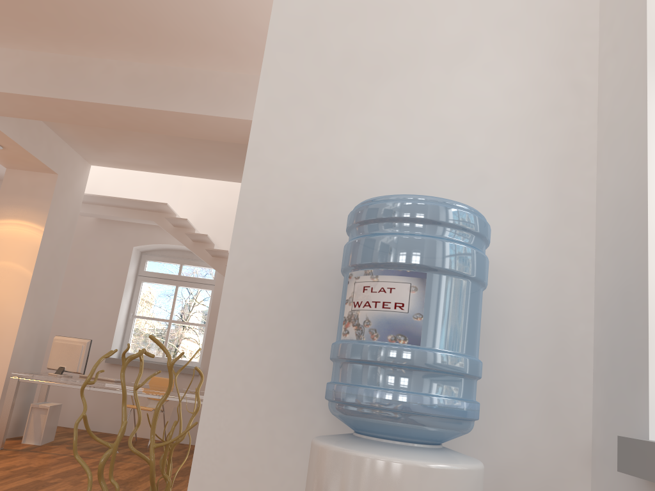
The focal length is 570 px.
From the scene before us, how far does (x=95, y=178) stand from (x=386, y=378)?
8.38m

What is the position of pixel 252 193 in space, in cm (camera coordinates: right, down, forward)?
(-24, -17, 181)

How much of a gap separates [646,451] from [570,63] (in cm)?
126

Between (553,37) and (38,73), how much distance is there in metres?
4.25

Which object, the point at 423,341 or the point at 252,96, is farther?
the point at 252,96

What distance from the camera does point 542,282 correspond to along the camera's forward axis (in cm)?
172

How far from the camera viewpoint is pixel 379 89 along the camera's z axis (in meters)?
1.89

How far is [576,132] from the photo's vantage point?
1.84 meters

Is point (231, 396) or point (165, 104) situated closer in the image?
point (231, 396)

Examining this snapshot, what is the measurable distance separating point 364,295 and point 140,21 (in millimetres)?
3584

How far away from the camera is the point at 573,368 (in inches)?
65.4

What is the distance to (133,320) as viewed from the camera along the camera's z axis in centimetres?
846

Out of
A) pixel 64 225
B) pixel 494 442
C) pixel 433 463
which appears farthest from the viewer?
pixel 64 225

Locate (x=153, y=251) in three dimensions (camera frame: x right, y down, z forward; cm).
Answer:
(-268, 9, 874)

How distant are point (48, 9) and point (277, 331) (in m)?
3.64

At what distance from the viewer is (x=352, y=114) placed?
1.87m

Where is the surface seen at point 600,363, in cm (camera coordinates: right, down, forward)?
(78, 34, 162)

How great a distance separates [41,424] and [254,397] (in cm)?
554

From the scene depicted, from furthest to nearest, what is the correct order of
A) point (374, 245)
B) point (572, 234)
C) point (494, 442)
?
point (572, 234), point (494, 442), point (374, 245)

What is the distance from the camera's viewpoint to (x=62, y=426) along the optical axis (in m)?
7.80

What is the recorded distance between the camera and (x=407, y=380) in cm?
124

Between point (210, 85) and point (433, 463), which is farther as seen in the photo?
point (210, 85)

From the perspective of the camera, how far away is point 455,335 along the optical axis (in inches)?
50.7
